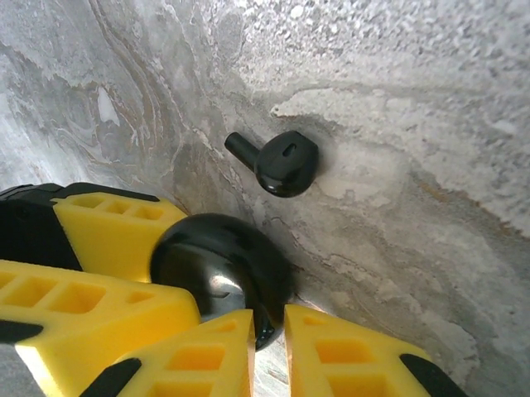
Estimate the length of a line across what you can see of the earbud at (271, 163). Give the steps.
Physical size ≈ 1.3 cm
Edge pixels: (271, 139), (273, 193)
Apparent size = √((273 - 271)² + (193 - 139)²) = 54 px
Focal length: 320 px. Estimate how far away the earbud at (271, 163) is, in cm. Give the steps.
Distance = focal length · physical size / apparent size = 320 · 1.3 / 54 = 7.7 cm
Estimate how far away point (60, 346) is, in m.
0.069
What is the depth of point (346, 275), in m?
0.088
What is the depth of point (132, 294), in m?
0.086
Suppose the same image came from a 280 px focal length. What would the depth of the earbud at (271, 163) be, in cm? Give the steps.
Distance = focal length · physical size / apparent size = 280 · 1.3 / 54 = 6.7 cm
